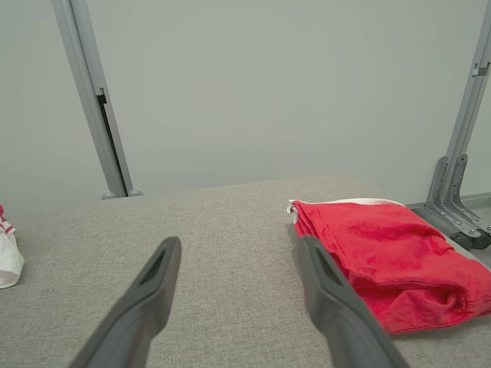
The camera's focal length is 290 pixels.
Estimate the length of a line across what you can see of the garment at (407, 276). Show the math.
True span: about 16.2 cm
Opposite edges: (312, 203), (464, 320)
Apparent span = sqrt((464 - 312)^2 + (320 - 203)^2) = 192 px
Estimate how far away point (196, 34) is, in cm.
67.5
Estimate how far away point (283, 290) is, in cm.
27.1
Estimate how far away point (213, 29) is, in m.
0.68
